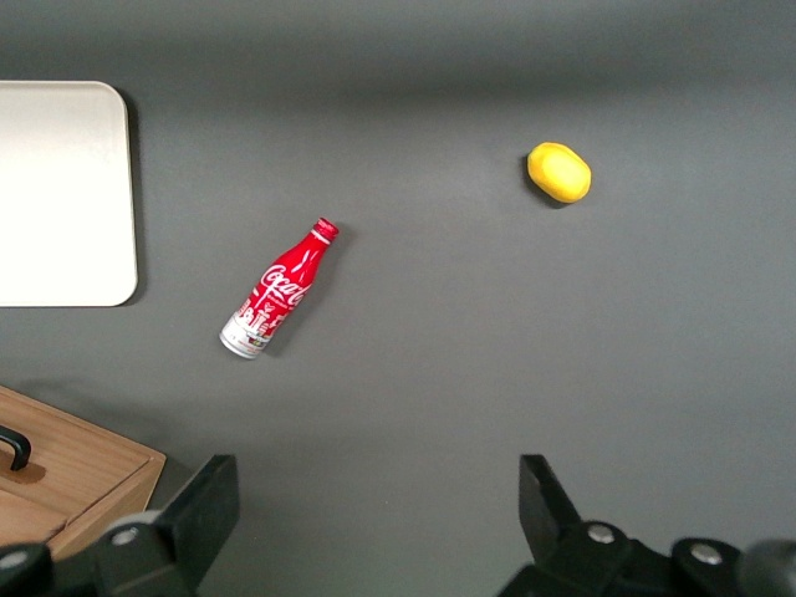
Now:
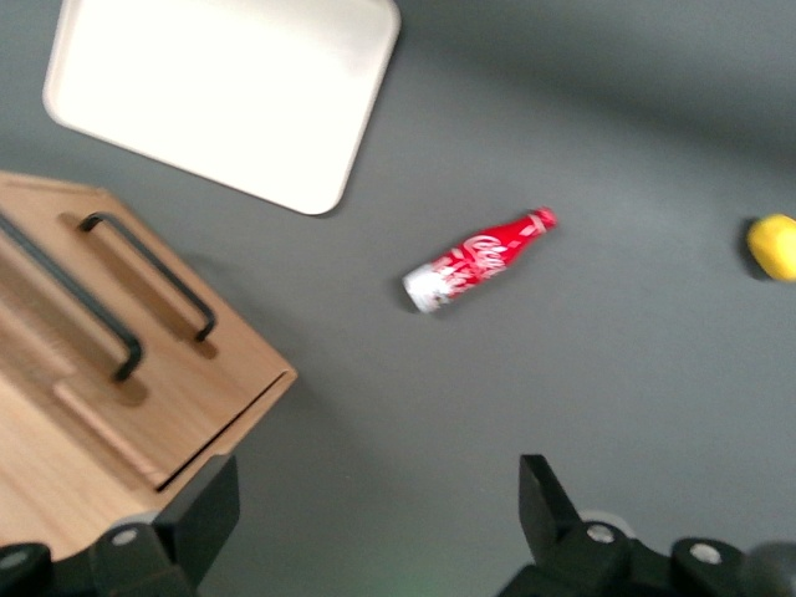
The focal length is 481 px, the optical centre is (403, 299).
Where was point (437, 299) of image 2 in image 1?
[252, 341]
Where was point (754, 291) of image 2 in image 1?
[557, 220]
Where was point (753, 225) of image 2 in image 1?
[528, 161]
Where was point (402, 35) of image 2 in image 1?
[135, 111]
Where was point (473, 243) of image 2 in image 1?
[266, 276]
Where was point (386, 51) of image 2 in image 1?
[126, 130]
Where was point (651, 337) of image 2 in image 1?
[483, 299]
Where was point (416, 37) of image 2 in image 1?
[148, 109]
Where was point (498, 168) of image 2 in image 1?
[272, 197]
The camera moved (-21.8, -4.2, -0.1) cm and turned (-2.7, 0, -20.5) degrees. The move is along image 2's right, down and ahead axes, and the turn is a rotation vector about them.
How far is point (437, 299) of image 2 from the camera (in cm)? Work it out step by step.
Match in image 1: (252, 341)
Lens distortion: small
Corrected for the turn = (252, 341) rotated by (2.7, 0, 20.5) degrees = (251, 263)
Disparity in x = 251 - 437 = -186 px
Pixels from centre = 251 - 403 = -152 px
Depth = (focal length · move right - pixels from centre · move ahead) / disparity = (481 · (-21.8) - (-152) · (-0.1)) / (-186) = (-10485.8 - 15.2) / (-186) = -10501 / (-186) = 56.5 cm
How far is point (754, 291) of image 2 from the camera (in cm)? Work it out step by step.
Match in image 1: (557, 220)
Lens distortion: small
Corrected for the turn = (557, 220) rotated by (2.7, 0, 20.5) degrees = (580, 257)
Disparity in x = 580 - 754 = -174 px
Pixels from centre = 580 - 403 = 177 px
Depth = (focal length · move right - pixels from centre · move ahead) / disparity = (481 · (-21.8) - 177 · (-0.1)) / (-174) = (-10485.8 - (-17.7)) / (-174) = -10468.1 / (-174) = 60.2 cm
